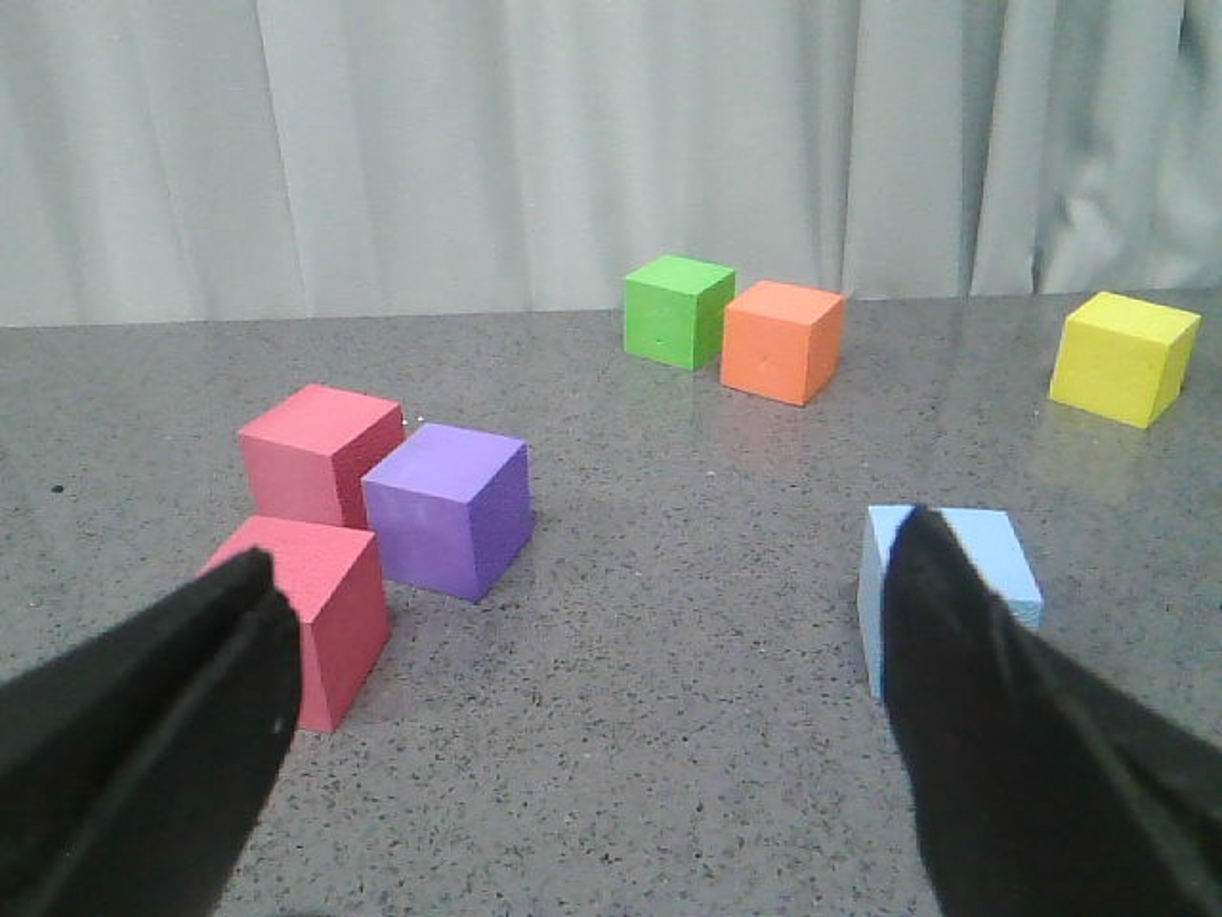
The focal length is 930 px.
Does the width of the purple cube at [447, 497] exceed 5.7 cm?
yes
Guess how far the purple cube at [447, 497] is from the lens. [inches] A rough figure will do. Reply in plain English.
From where the picture was taken, the purple cube at [447, 497] is about 17 in away.
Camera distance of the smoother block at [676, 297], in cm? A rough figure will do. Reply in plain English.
The smoother block at [676, 297] lies at roughly 66 cm from the camera.
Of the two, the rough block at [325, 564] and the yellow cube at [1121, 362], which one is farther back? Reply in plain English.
Of the two, the rough block at [325, 564] and the yellow cube at [1121, 362], the farther is the yellow cube.
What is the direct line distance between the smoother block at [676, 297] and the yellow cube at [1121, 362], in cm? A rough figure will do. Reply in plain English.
The smoother block at [676, 297] and the yellow cube at [1121, 362] are 29 cm apart.
